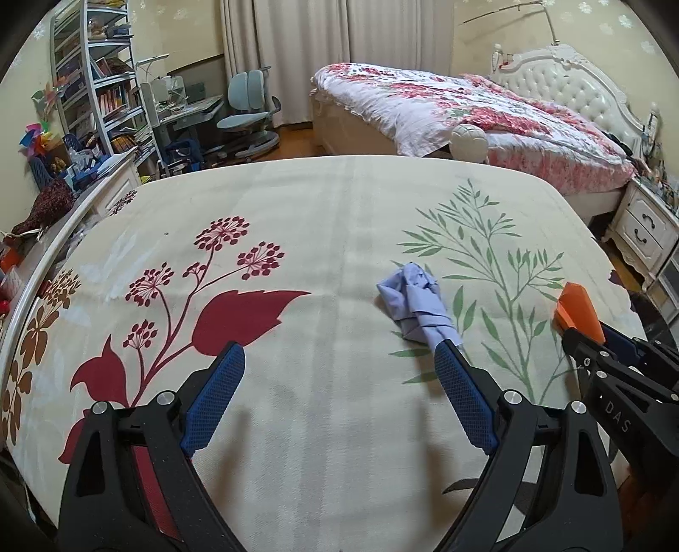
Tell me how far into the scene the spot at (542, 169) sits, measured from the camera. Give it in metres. 0.604
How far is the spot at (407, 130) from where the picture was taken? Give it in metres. 0.563
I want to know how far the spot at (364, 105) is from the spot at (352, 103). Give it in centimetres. 13.2
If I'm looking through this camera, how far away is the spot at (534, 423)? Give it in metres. 0.053
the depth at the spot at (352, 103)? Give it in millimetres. 926
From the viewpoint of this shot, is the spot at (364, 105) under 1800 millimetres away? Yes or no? yes
